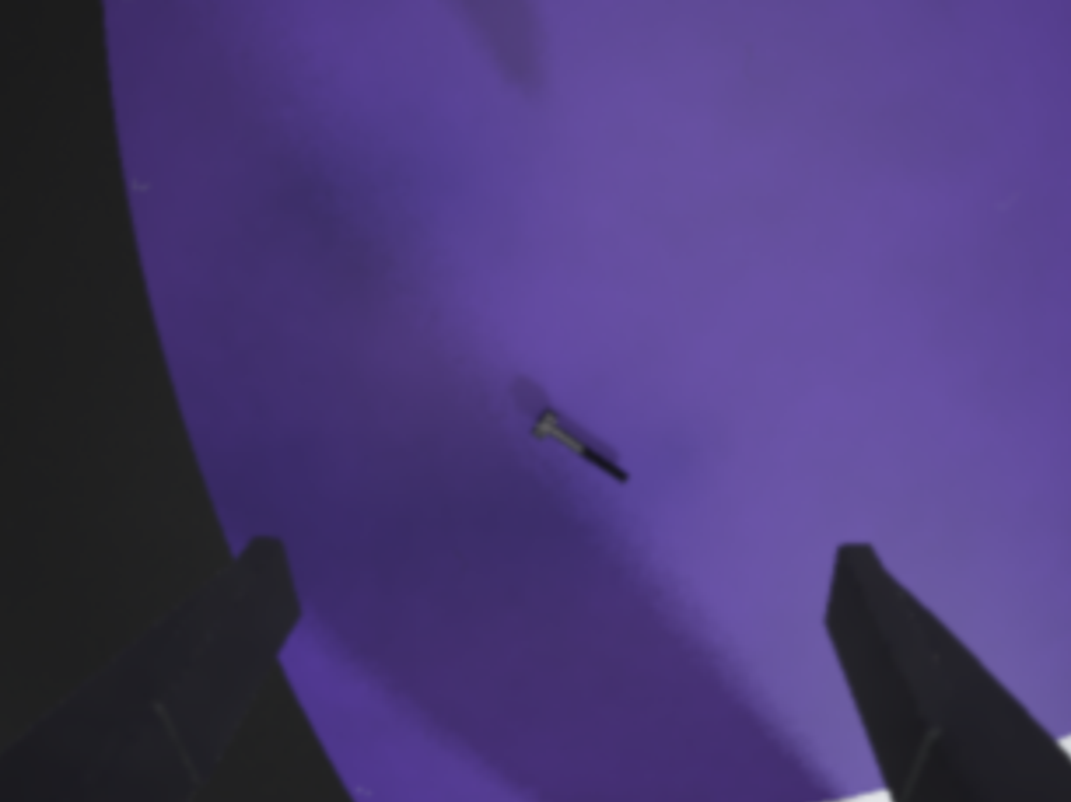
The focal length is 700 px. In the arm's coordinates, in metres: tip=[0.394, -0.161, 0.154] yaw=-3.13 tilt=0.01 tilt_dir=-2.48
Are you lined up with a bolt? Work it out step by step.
Bolt: pixel (575, 446)
Spot straight below the gripper: (571, 438)
Gap right in the image ~ 0.001 m
Gap up in the image ~ -0.002 m
Image right, in the arm's axes = (cos(yaw), sin(yaw)) = (cos(-3.13), sin(-3.13)) = (-1.000, -0.012)
Image up, in the arm's axes = (-sin(yaw), cos(yaw)) = (0.012, -1.000)
Move = gap right * image right + gap up * image up = 0.001 * (-1.000, -0.012) + (-0.002) * (0.012, -1.000) = (-0.001, 0.002) m
Goal = tip + move = (0.394, -0.161) + (-0.001, 0.002) = (0.393, -0.159) m
Length of the move = sqrt((-0.001)**2 + 0.002**2) = 0.002 m
Lined up (within 0.02 m)? 0.002 < 0.02, so yes
